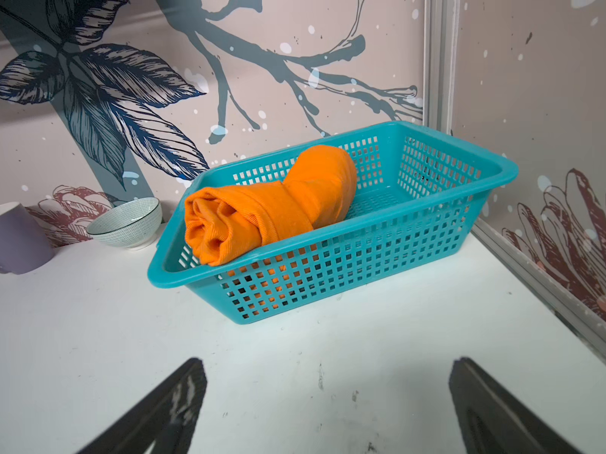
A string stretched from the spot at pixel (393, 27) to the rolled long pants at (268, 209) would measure 445 mm.
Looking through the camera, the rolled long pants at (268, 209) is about 227 mm away.
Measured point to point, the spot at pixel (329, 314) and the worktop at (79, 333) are 306 mm apart.
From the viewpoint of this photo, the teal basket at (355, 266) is 271 mm away.
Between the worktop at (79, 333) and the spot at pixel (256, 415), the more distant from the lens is the worktop at (79, 333).
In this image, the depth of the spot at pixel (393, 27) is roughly 454 mm.
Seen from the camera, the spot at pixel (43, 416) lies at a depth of 258 mm.
